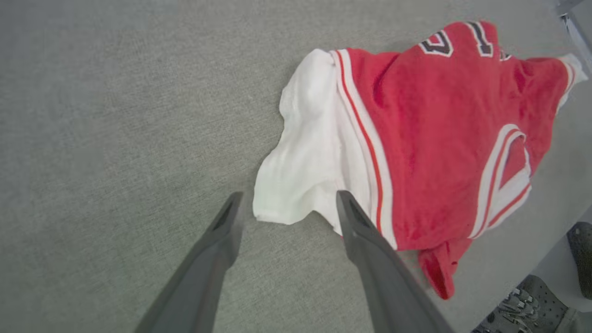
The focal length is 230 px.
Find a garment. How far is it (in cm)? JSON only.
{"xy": [439, 138], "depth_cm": 16.8}
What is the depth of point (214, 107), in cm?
17.0
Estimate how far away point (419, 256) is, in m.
0.194
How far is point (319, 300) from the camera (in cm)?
16.8
